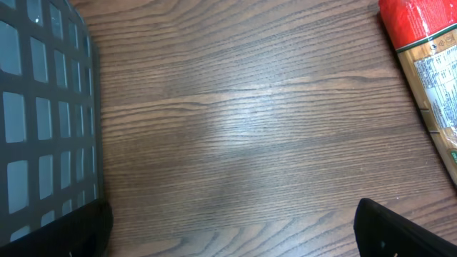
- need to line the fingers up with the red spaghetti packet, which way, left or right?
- Hmm, right.
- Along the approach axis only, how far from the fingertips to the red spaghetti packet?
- Something like 20.0cm.
